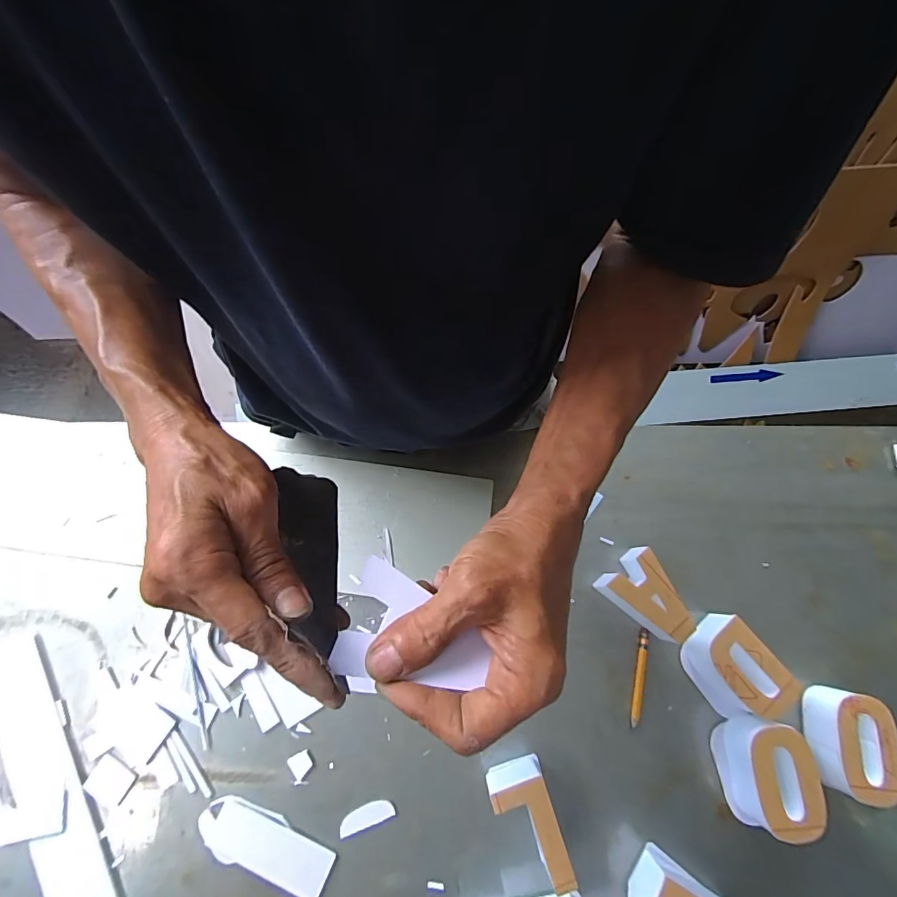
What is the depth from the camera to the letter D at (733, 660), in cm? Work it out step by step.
Edge pixels: (698, 624), (781, 716)
Actual span across the line of sight: about 12.0 cm
Apparent span = sqrt((781 - 698)^2 + (716 - 624)^2) = 124 px
Focal length: about 450 px
Distance = focal length * actual span / apparent span = 450 * 12.0 / 124 = 43.5 cm
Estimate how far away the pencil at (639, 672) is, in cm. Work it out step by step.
Edge pixels: (645, 629), (633, 729)
Actual span across the line of sight: about 10.0 cm
Apparent span = sqrt((645 - 633)^2 + (729 - 629)^2) = 101 px
Distance = focal length * actual span / apparent span = 450 * 10.0 / 101 = 44.6 cm
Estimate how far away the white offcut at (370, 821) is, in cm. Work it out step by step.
Edge pixels: (339, 830), (394, 806)
Actual span across the line of sight: about 5.4 cm
Apparent span = sqrt((394 - 339)^2 + (830 - 806)^2) = 60 px
Distance = focal length * actual span / apparent span = 450 * 5.4 / 60 = 40.5 cm
